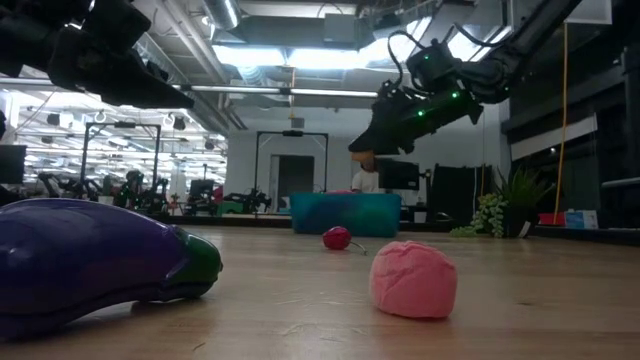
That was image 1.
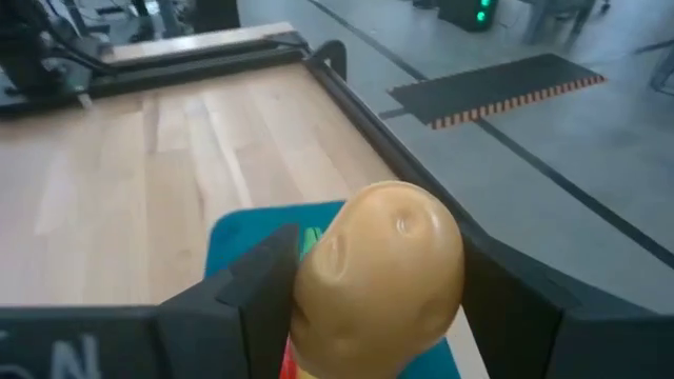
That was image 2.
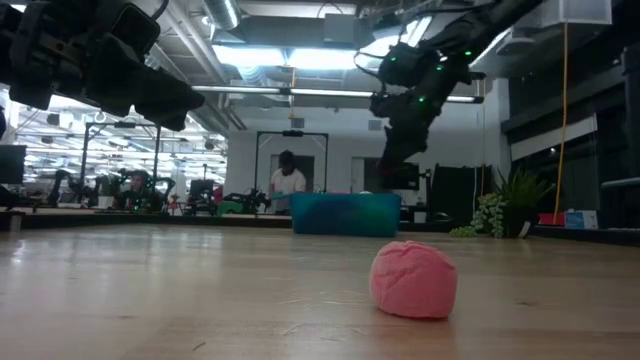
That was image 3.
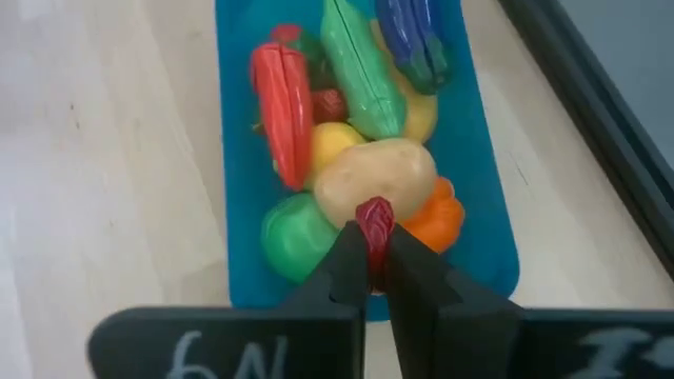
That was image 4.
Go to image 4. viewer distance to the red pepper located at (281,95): 0.17 meters
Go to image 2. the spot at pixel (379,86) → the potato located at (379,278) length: 2.35 meters
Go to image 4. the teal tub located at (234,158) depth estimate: 0.17 meters
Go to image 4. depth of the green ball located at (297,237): 0.17 meters
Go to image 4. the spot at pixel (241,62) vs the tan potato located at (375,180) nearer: The tan potato located at (375,180)
